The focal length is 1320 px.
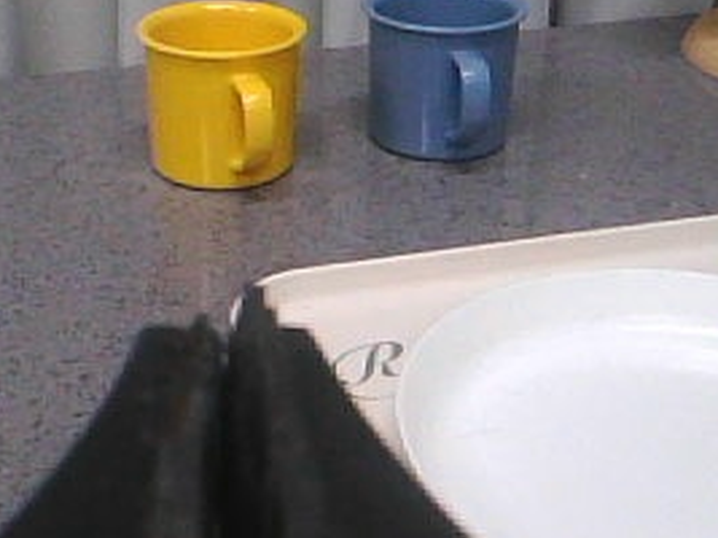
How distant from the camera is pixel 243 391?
0.114m

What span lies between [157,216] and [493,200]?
14.9 cm

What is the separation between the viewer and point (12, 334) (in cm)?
47.7

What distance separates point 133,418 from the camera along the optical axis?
10.2 cm

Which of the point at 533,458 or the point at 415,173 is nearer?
the point at 533,458

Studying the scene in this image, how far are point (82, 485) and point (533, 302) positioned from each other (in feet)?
1.305

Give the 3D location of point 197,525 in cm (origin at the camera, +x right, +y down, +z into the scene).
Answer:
(-1.1, 1.7, 9.0)

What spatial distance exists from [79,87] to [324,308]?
275 millimetres

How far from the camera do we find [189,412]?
10.3 cm

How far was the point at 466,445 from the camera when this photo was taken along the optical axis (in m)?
0.428

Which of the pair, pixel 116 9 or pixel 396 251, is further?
pixel 116 9

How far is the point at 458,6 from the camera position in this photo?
2.125 feet

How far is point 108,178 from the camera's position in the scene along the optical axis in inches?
23.68

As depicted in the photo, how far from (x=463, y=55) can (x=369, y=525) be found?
524 millimetres

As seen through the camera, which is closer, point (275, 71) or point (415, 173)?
point (275, 71)

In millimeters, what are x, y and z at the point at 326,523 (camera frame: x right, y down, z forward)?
(-2, 16, 86)

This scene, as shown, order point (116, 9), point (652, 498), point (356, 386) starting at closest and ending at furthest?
point (652, 498), point (356, 386), point (116, 9)

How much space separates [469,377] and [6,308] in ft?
0.576

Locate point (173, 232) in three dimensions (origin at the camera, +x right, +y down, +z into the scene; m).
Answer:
(-0.079, -0.015, 0.557)

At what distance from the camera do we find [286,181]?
0.604 m

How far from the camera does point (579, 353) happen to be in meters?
0.474

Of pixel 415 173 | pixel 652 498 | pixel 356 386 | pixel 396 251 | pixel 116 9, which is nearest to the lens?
pixel 652 498

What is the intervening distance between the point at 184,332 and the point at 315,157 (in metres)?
0.514
